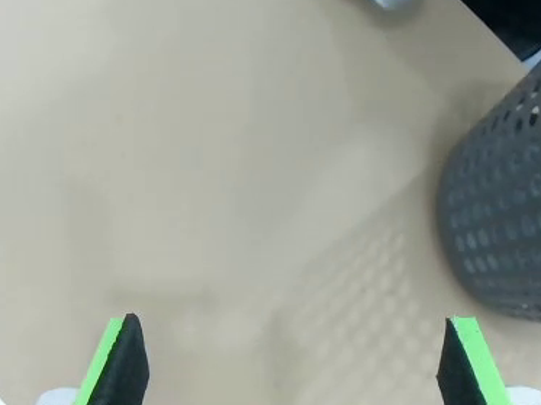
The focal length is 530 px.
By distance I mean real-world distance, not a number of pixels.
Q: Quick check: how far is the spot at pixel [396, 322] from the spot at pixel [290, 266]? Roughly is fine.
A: 11 cm
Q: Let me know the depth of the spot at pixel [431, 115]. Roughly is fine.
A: 49 cm
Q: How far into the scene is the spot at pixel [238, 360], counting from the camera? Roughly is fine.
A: 41 cm
